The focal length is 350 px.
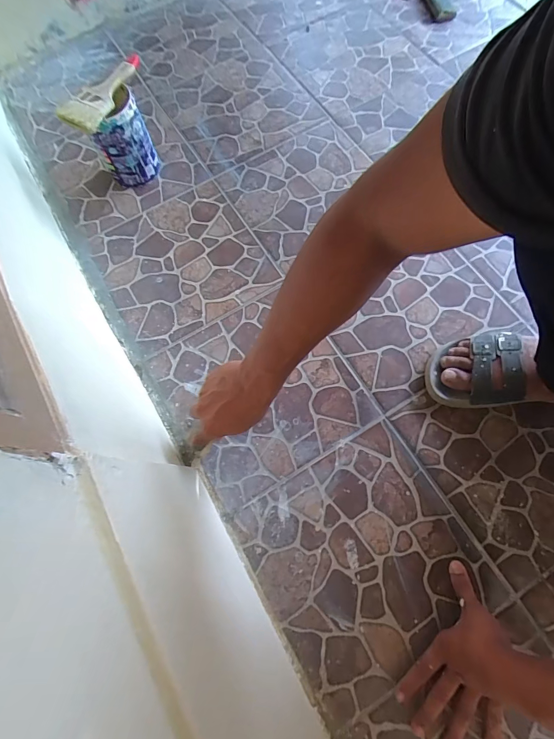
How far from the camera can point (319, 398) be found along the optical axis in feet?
1.879

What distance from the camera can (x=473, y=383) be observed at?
0.524m

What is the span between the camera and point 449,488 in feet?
1.696

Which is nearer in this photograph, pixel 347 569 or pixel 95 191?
pixel 347 569

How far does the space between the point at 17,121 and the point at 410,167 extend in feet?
3.217

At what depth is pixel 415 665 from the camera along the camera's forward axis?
0.445 meters

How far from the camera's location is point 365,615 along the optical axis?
474mm

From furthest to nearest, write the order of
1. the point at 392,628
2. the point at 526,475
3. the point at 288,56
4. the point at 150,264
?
the point at 288,56 → the point at 150,264 → the point at 526,475 → the point at 392,628

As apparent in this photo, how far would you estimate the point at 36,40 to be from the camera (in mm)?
869

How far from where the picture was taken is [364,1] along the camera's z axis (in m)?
0.893

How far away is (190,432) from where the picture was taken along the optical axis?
56.1 cm

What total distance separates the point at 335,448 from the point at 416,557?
0.613 ft

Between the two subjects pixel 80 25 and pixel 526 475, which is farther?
pixel 80 25

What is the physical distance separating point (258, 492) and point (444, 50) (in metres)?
1.037

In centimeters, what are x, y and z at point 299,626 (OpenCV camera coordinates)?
(3.1, 35.1, 47.3)

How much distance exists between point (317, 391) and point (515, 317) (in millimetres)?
363

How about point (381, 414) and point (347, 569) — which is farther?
point (381, 414)

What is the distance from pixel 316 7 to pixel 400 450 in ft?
3.553

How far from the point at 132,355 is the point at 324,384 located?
334 millimetres

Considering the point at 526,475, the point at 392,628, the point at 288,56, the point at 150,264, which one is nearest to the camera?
the point at 392,628

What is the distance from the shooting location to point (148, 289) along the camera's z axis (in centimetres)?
65.3

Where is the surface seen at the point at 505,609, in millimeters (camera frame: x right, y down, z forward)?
(310, 326, 465)

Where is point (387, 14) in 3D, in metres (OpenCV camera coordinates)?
(0.266, -0.849, 0.849)
